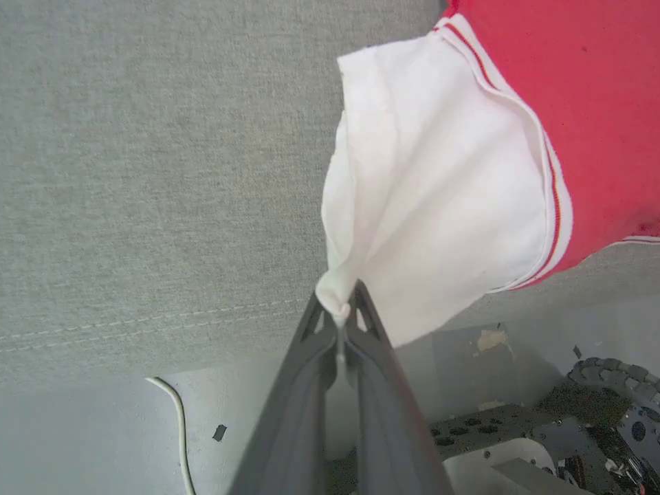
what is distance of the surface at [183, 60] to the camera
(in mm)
182 millimetres.
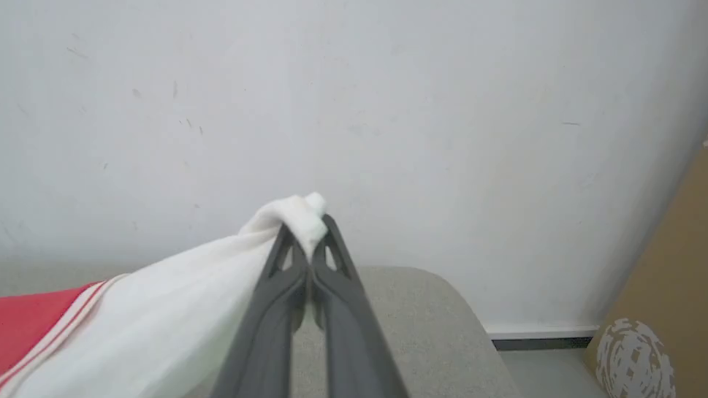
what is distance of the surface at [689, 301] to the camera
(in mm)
656 millimetres.
